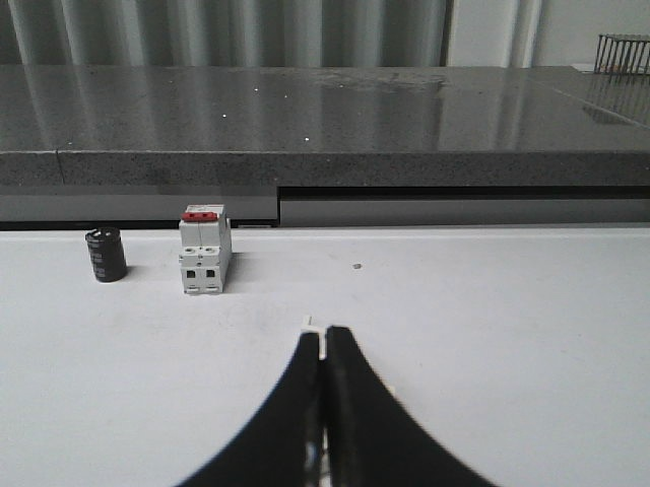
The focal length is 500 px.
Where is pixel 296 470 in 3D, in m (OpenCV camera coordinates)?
(-0.003, 0.030, 0.064)

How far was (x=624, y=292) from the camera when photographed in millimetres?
476

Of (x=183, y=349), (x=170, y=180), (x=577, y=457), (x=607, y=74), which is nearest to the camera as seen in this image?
(x=577, y=457)

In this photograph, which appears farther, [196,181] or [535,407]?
[196,181]

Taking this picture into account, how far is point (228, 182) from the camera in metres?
0.542

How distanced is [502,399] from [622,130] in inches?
17.46

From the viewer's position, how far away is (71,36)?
116.6 cm

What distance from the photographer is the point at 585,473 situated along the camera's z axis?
11.78 inches

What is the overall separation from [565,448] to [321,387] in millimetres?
294

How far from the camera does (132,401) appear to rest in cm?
34.6

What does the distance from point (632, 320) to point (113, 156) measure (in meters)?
0.517

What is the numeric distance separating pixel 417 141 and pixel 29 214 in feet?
1.484

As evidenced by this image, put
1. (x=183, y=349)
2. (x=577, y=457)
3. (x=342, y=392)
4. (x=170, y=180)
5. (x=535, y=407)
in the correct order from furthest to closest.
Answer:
(x=170, y=180) → (x=183, y=349) → (x=535, y=407) → (x=577, y=457) → (x=342, y=392)

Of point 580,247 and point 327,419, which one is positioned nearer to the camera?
point 327,419

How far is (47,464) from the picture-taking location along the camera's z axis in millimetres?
300

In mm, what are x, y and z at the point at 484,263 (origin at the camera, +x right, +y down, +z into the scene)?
(170, 33, 521)

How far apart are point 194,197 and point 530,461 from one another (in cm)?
40.9

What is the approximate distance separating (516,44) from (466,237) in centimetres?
75.9

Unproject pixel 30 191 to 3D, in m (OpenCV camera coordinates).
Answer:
(-0.323, -0.045, 0.561)

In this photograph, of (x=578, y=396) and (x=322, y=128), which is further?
(x=322, y=128)

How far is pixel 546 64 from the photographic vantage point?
45.23 inches

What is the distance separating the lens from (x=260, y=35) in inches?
45.94

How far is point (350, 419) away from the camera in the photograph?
77mm
